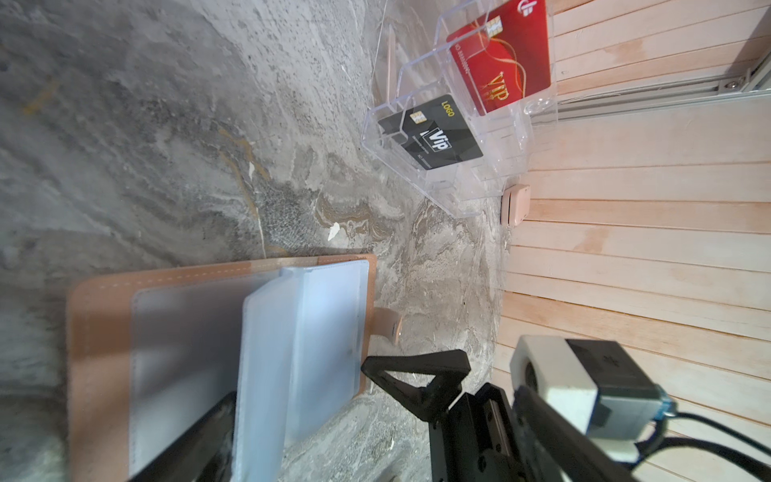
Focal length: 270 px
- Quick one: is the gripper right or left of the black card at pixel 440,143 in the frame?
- left
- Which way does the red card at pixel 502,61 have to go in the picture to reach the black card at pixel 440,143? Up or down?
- down
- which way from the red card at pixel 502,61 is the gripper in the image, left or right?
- left
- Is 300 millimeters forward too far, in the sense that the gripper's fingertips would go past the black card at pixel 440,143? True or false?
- true
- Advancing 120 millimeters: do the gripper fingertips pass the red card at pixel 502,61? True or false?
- false
